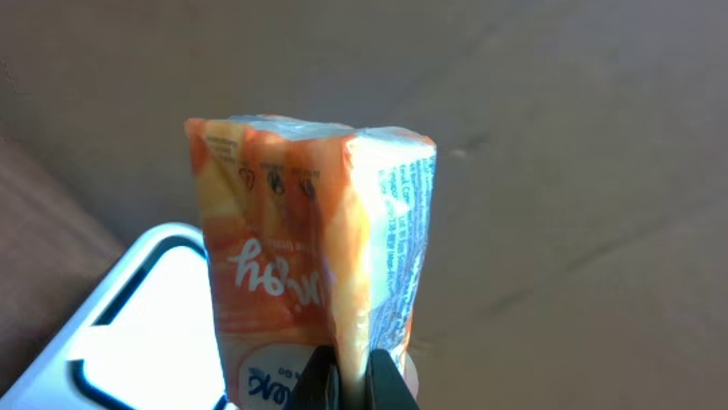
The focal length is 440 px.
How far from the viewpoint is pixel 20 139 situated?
279mm

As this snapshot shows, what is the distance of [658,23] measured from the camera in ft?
0.66

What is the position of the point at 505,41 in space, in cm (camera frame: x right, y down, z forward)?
(7.0, -8.1, 21.6)

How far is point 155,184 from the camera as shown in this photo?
0.926ft

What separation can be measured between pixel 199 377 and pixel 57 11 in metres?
0.22

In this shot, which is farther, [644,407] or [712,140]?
[644,407]

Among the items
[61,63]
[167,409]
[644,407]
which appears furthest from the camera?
[644,407]

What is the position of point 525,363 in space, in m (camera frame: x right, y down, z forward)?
(0.107, 0.105, 0.288)

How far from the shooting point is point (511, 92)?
0.736ft

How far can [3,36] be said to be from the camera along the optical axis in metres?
0.26

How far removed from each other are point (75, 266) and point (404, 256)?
248mm

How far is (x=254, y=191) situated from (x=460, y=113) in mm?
167

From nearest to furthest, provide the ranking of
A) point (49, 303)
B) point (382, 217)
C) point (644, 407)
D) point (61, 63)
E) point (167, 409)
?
point (382, 217)
point (167, 409)
point (49, 303)
point (61, 63)
point (644, 407)

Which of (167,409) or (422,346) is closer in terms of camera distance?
(167,409)

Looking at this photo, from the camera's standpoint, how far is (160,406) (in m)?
0.18

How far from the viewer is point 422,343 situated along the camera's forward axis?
11.64 inches

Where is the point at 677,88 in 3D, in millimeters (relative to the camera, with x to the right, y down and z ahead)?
(151, -56, 211)

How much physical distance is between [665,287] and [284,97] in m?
0.24

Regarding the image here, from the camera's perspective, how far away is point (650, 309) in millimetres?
259

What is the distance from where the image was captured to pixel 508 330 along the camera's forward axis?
28.0 cm

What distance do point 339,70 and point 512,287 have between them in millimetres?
165

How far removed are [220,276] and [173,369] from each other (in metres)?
0.12

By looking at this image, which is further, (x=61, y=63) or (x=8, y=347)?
(x=61, y=63)
